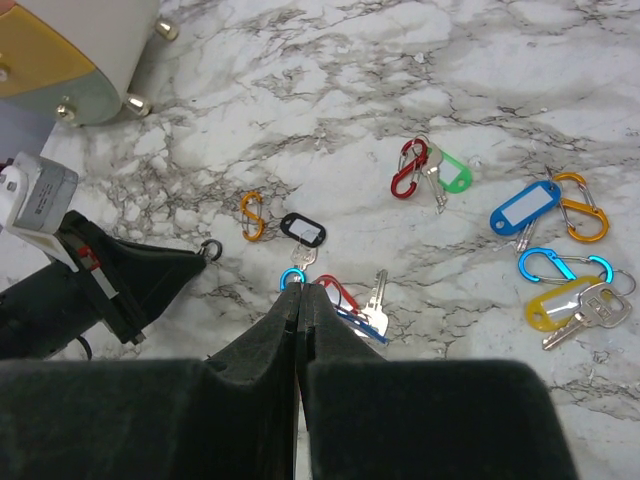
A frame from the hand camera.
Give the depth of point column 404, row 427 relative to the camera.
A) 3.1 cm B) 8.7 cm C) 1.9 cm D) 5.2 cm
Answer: A) 3.1 cm
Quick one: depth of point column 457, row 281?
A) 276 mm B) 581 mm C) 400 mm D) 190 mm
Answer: A) 276 mm
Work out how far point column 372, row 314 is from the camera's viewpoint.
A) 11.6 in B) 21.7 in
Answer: A) 11.6 in
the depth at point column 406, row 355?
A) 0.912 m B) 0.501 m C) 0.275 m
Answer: C) 0.275 m
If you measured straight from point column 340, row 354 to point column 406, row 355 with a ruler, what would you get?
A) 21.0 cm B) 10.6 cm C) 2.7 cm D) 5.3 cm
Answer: A) 21.0 cm
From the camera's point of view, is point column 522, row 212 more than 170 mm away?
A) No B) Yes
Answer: B) Yes
